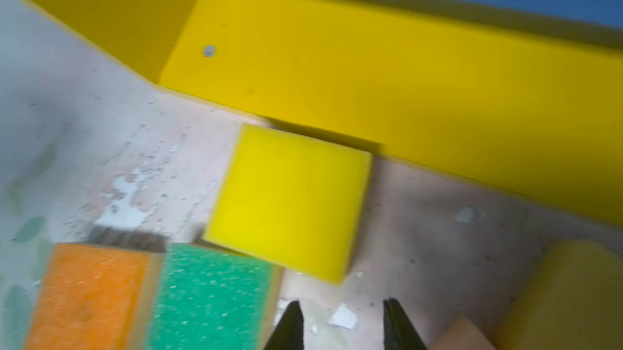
**Question:** To avoid the green sponge @ [216, 296], does the gripper go right or left?
**Answer:** Right.

**Question:** I'm trying to figure out which is closer to the gripper's fingertips, the yellow sponge @ [286, 215] or the orange sponge @ [98, 285]. Which is it?
**Answer:** The yellow sponge.

**Question:** If the yellow sponge @ [286, 215] is your reference, is the green sponge @ [216, 296] up or down in this image?
**Answer:** Down.

